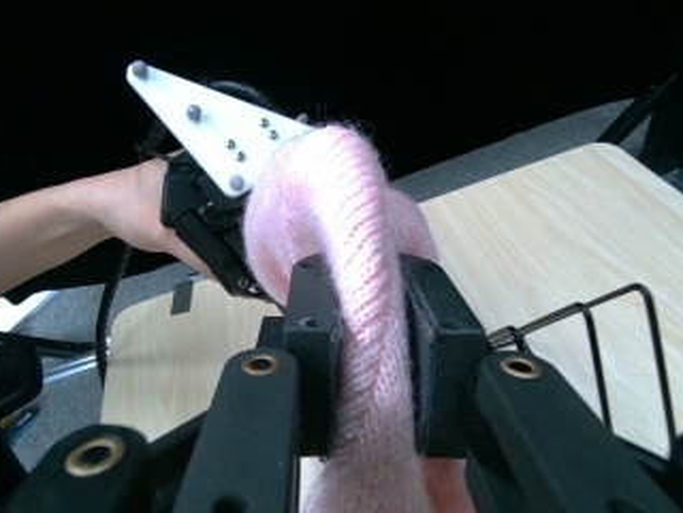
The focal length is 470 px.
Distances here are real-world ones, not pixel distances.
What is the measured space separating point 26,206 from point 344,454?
327 mm

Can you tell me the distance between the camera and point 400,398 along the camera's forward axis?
0.080 meters

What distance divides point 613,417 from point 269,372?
353 millimetres

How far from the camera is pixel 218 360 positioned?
0.443m

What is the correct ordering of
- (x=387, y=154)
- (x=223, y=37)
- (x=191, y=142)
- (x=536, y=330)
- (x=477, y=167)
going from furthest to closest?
(x=477, y=167) → (x=387, y=154) → (x=223, y=37) → (x=536, y=330) → (x=191, y=142)

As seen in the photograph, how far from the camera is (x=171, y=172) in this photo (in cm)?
24.6

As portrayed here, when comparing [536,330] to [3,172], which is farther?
[3,172]

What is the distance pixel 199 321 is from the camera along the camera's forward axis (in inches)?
18.90

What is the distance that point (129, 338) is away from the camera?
1.595 feet

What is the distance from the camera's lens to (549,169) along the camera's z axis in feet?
1.706

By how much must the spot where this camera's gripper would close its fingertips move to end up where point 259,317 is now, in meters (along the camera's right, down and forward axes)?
(-0.086, 0.055, 0.355)

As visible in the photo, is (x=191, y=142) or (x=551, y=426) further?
(x=191, y=142)

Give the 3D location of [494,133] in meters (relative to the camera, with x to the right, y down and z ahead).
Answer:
(0.407, -0.329, 1.262)

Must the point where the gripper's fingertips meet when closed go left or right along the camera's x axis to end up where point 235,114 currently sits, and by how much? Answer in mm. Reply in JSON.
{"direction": "left", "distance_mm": 52}

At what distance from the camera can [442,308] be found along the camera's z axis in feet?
0.273

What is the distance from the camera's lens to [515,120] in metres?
1.252

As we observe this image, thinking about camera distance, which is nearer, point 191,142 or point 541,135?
point 191,142

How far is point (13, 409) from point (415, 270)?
0.477 metres

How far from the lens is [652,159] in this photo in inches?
52.66

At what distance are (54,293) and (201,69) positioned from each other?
3.376ft

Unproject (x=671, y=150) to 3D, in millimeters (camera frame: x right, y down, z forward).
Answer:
(899, -289, 1307)

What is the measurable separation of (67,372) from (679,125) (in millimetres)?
1812

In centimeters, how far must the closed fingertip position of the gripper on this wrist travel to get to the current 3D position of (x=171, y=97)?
13.8

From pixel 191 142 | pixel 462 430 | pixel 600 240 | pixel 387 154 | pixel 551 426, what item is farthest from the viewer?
pixel 387 154

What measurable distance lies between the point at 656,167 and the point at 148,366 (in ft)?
4.724

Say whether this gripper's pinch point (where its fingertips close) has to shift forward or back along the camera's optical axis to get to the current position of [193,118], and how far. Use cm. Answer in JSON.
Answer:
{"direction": "forward", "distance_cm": 8.9}

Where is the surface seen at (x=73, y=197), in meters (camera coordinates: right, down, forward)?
(-0.180, -0.039, 0.301)
